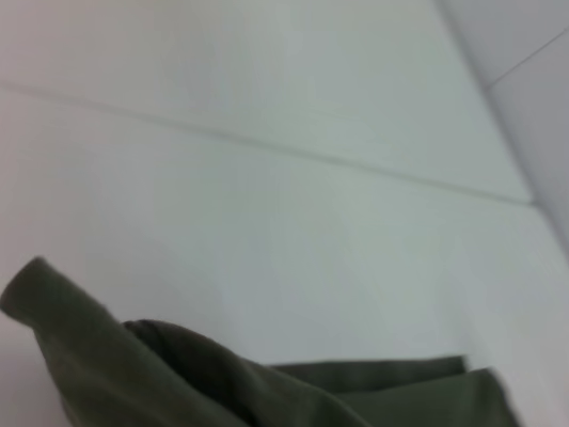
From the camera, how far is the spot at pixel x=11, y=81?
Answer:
38.8 cm.
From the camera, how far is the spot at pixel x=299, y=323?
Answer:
45.5 cm.
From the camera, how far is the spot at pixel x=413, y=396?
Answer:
50.5 cm.
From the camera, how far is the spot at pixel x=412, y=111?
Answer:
81.6 cm.
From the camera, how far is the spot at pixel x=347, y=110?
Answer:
68.4 cm.
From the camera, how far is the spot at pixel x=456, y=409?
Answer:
53.4 cm.
